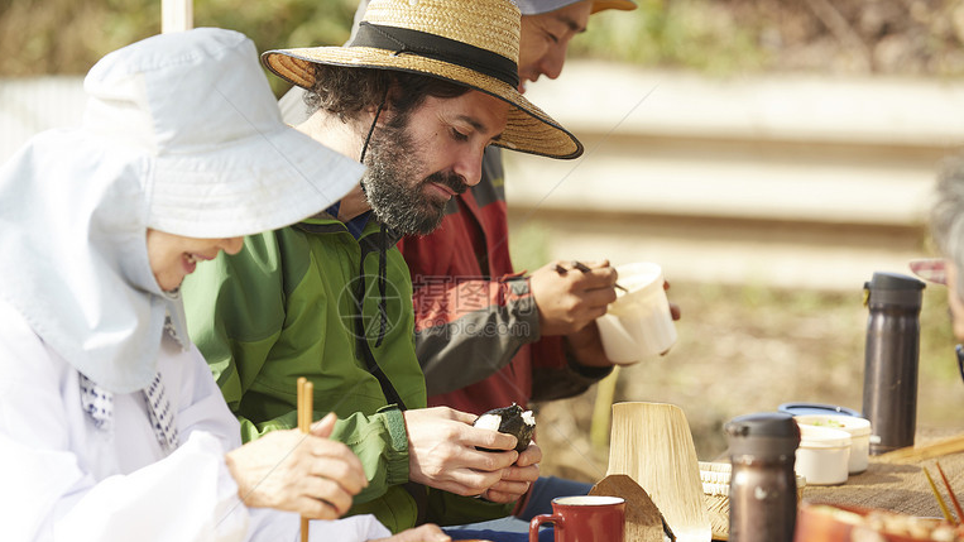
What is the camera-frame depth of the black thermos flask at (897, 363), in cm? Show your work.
Opposite edges: (895, 273), (892, 451)
True size parallel to the image plane ~ 20.2 cm
Size in pixels = sqrt((895 - 892)**2 + (451 - 273)**2) = 178 px
Focal length ~ 3800 px
Distance = focal length * true size / size in pixels = 3800 * 20.2 / 178 = 431.2 cm
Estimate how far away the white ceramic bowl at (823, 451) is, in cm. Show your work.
Opposite edges: (823, 426), (823, 485)
True size parallel to the image plane ~ 6.3 cm
Size in pixels = 485 - 426 = 59 px
Distance = focal length * true size / size in pixels = 3800 * 6.3 / 59 = 405.8 cm
